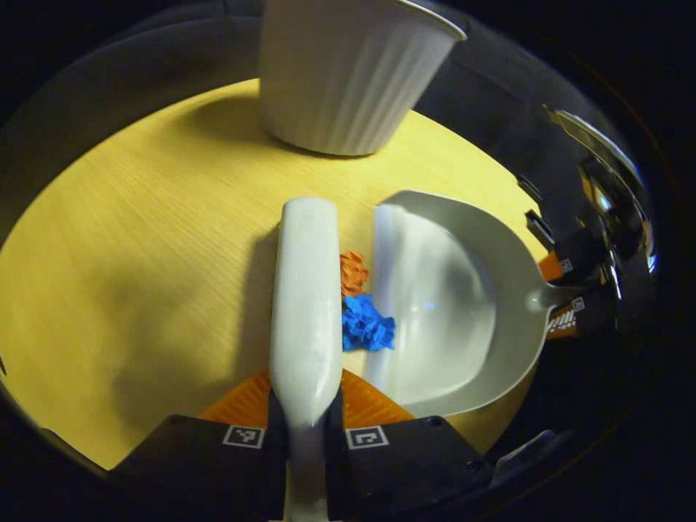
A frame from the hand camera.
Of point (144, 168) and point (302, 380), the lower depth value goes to point (302, 380).
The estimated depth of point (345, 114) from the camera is 189 mm.
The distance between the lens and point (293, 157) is 227 mm.
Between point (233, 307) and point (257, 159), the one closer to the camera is point (233, 307).
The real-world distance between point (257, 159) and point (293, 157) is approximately 40 mm.
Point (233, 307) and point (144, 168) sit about 204 mm from each other.
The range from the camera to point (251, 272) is 162 mm.
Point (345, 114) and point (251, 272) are 192 mm apart.
